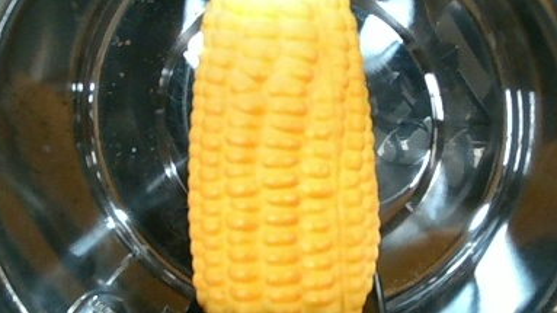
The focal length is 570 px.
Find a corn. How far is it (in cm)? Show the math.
Pixel: (282, 152)
Edges: (189, 148), (373, 148)
Apparent size = 373 - 189 = 184 px
Physical size ≈ 4.3 cm
Distance = focal length × physical size / apparent size = 570 × 4.3 / 184 = 13.3 cm
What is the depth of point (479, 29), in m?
0.203
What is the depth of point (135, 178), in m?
0.234
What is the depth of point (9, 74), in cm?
18.4
